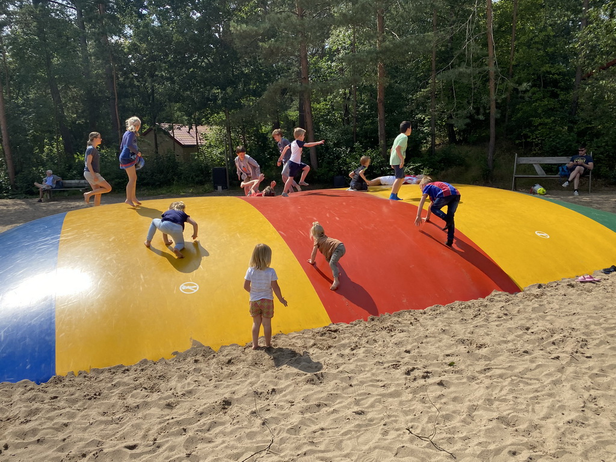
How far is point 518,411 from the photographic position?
12.2ft

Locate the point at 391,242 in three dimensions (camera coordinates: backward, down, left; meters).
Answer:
(-6.80, 0.18, -1.32)

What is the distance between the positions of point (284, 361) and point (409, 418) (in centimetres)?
143

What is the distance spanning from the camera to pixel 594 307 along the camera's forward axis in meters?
5.81

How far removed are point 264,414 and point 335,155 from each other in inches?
689

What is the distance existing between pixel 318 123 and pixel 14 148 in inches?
632

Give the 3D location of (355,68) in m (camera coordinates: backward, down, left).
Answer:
(-17.06, -6.41, -1.86)

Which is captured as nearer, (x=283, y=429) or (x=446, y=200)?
(x=283, y=429)

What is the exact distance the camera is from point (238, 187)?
20609 millimetres

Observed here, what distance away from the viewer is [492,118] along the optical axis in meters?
17.8

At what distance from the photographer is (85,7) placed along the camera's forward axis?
25.1m

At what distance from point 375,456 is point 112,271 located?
12.8 feet

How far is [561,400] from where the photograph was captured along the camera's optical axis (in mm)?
3879

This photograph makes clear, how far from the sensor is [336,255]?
5754 millimetres

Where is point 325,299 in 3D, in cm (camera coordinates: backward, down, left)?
(-558, 89, -22)

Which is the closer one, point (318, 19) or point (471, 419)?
point (471, 419)

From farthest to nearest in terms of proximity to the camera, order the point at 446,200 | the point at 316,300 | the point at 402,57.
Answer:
the point at 402,57, the point at 446,200, the point at 316,300

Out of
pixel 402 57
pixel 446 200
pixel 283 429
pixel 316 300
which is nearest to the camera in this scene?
pixel 283 429

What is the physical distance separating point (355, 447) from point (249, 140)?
21899mm

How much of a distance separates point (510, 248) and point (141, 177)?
19.0 meters

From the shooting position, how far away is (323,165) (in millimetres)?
19797

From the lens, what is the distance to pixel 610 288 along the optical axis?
6.46 m

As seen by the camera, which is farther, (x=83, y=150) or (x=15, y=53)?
(x=83, y=150)
